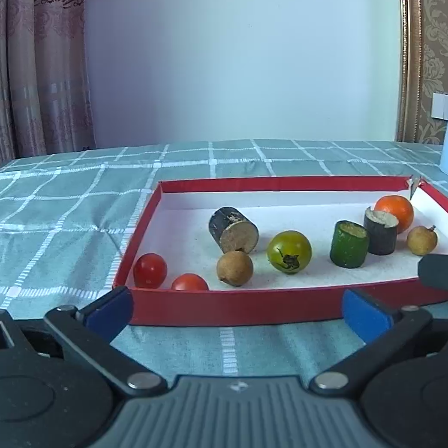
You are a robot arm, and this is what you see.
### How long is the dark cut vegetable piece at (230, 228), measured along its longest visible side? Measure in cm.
4.5 cm

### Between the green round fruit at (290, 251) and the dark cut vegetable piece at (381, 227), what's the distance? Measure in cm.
9.2 cm

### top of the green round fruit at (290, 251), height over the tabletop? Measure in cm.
3.2 cm

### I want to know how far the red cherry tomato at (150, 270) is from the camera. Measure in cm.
22.1 cm

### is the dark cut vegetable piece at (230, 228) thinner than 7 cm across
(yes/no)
Yes

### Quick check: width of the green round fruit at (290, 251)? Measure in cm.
3.3 cm

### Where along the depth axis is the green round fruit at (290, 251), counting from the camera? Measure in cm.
23.4 cm

